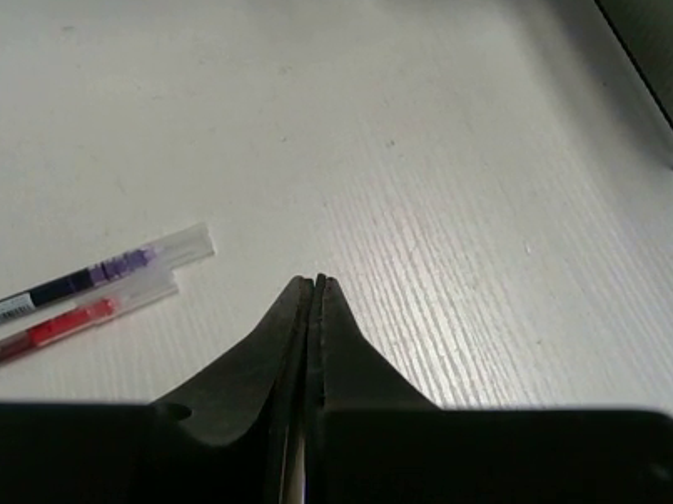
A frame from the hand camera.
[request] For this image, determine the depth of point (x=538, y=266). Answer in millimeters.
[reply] Roughly 303 mm
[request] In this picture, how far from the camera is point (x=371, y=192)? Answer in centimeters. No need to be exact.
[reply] Roughly 32 cm
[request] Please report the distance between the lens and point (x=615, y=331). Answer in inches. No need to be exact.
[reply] Roughly 12 in
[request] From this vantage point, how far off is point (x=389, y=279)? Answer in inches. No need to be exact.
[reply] Roughly 12 in
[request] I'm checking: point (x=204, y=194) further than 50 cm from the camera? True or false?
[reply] False
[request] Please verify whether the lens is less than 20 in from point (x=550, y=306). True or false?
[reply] True
